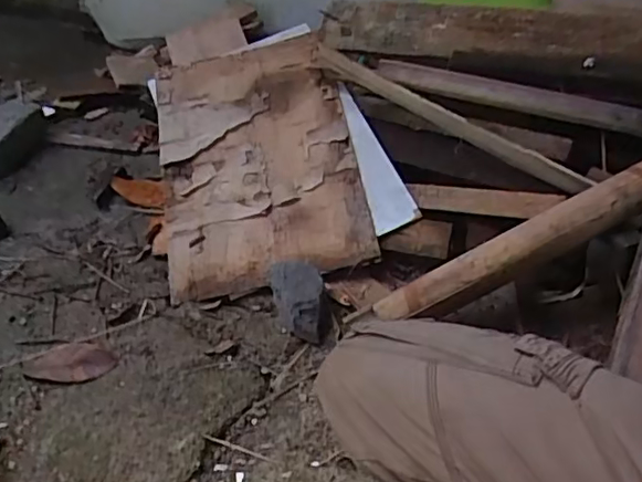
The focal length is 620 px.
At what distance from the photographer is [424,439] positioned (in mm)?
522

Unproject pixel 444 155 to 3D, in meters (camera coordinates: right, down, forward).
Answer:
(0.207, -0.143, 1.031)

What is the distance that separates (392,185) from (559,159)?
0.266 meters

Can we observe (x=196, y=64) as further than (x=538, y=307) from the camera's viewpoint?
Yes

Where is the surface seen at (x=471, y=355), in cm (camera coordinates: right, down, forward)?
(13.0, 9.9, 53.3)

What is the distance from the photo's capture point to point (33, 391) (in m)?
0.842

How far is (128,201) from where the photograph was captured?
1111 mm

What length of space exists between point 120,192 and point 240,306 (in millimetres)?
340

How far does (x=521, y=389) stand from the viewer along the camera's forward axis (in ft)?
1.626

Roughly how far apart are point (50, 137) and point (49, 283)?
1.369 feet

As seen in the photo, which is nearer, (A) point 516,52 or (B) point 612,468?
(B) point 612,468

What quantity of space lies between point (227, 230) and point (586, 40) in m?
0.670

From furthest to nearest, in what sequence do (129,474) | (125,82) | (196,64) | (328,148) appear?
1. (125,82)
2. (196,64)
3. (328,148)
4. (129,474)

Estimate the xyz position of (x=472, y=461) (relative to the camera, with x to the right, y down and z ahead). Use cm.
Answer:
(12.3, 17.8, 49.8)

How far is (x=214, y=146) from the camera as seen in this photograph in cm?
109.0

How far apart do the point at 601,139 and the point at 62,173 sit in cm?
96.5

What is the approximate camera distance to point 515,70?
1.013 metres

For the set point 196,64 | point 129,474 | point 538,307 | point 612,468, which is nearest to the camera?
point 612,468

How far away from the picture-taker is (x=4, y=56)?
1519mm

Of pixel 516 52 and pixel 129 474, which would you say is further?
pixel 516 52

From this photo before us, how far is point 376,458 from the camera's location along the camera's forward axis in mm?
549

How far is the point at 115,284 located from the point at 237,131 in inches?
13.24

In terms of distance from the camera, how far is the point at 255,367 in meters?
0.882
